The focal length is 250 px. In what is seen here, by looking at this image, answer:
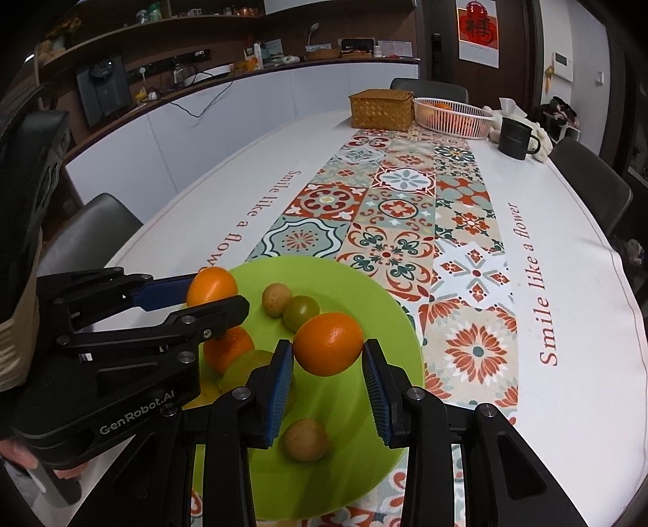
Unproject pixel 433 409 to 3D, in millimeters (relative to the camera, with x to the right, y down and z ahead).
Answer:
(33, 40, 65)

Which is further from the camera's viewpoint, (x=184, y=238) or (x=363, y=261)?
(x=184, y=238)

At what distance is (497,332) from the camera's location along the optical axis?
0.600ft

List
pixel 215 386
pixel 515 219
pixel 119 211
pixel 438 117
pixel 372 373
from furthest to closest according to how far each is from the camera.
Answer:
pixel 438 117, pixel 119 211, pixel 515 219, pixel 215 386, pixel 372 373

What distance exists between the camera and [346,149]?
19.09 inches

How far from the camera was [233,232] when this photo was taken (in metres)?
0.320

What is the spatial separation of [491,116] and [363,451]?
865 mm

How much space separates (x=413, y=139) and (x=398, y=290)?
18.85 inches

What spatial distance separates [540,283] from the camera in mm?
208

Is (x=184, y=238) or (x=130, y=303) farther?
(x=184, y=238)

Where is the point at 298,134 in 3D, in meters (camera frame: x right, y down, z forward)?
(-0.081, -0.404, 0.612)

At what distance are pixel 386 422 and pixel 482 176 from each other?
18.75 inches

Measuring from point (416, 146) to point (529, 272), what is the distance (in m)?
0.386

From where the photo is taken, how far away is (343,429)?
146 millimetres

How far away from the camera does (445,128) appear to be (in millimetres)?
537

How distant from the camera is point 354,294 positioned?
0.207 m

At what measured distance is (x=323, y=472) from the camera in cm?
12.1
